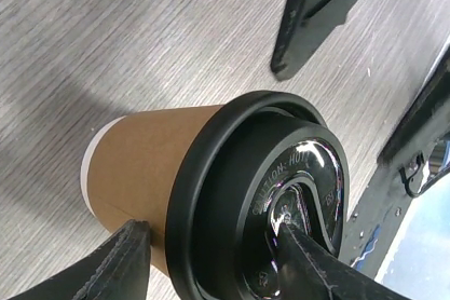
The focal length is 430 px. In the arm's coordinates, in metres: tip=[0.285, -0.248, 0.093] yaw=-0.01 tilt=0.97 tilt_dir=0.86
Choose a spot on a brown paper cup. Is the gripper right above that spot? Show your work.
Brown paper cup: pixel (134, 157)
Where the gripper would land: (210, 230)
Gap right in the picture ≈ -0.008 m
Gap up in the picture ≈ 0.023 m
Picture right, in the arm's axes = (cos(yaw), sin(yaw)) = (cos(-0.01), sin(-0.01)) = (1.000, -0.010)
Picture up, in the arm's axes = (-sin(yaw), cos(yaw)) = (0.010, 1.000)
Move = gap right × picture right + gap up × picture up = -0.008 × (1.000, -0.010) + 0.023 × (0.010, 1.000) = (-0.008, 0.023) m
New position = tip + move = (0.285, -0.248) + (-0.008, 0.023) = (0.277, -0.225) m
Distance to move = √((-0.008)² + 0.023²) = 0.024 m
Lined up (within 0.02 m)? 0.024 ≥ 0.02, so no
